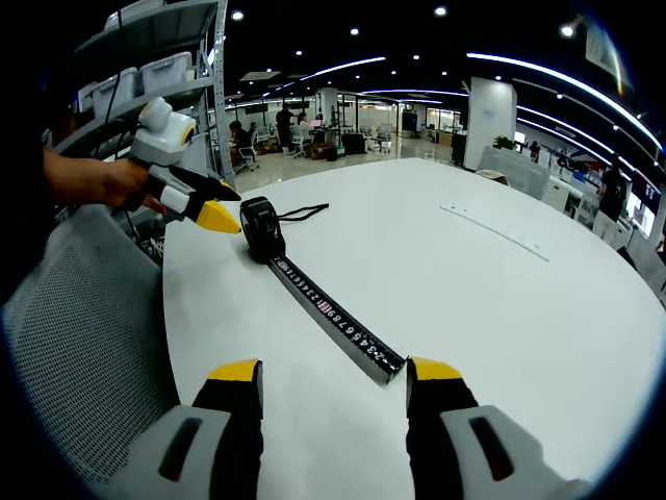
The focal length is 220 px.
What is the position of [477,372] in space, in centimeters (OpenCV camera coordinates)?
(13.6, 11.1, 16.0)

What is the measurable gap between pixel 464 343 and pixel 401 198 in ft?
1.318

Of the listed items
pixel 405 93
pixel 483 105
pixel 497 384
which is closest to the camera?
pixel 497 384

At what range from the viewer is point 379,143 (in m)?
4.997

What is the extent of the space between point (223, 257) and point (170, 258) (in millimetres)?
130

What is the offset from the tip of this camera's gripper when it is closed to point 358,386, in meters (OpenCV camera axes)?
(0.014, 0.049, 0.039)

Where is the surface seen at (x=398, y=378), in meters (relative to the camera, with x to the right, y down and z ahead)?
(0.054, 0.107, 0.168)

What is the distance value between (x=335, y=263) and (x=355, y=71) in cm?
657.0

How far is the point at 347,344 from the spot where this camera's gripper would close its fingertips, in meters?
0.072

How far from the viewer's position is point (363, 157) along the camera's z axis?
179.44 inches

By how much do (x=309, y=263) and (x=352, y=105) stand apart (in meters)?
6.505

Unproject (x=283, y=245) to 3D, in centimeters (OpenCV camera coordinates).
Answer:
(-7.7, -1.8, 31.1)

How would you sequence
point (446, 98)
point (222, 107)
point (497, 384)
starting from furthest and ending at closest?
point (446, 98), point (222, 107), point (497, 384)

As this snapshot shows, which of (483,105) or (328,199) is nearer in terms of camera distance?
(328,199)

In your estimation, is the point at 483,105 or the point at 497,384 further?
the point at 483,105

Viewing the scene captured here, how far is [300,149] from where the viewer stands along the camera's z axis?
4.722 meters

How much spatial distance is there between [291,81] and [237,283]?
6.800 meters

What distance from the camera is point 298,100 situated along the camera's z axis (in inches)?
202.73

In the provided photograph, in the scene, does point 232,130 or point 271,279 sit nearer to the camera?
point 271,279

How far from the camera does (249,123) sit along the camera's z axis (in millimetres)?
4946

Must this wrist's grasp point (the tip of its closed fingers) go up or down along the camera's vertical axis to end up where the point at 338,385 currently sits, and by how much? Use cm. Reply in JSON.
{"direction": "down", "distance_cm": 4.8}

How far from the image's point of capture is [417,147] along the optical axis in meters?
4.970

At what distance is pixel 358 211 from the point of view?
0.448m

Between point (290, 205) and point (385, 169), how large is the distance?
1.526 ft

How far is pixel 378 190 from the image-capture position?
1.860ft

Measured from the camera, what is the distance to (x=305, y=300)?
0.797ft

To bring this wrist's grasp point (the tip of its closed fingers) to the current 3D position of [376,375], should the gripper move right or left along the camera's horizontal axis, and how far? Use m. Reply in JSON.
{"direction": "right", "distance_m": 0.031}
